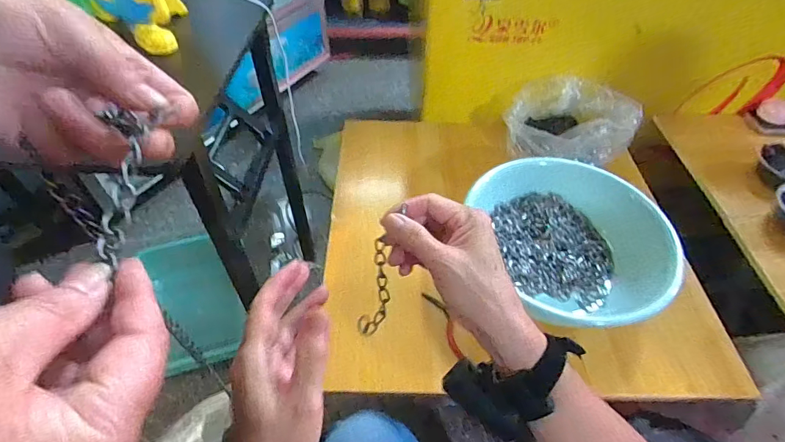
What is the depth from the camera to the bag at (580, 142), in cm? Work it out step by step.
Edges: (506, 110), (640, 127)
Real size parallel to the image plane ≈ 25.8 cm
Size in the image = √((640 − 506)² + (127 − 110)²) = 135 px
Focal length ≈ 420 px
Depth = focal length × real size ÷ size in the image = 420 × 25.8 ÷ 135 = 80.3 cm
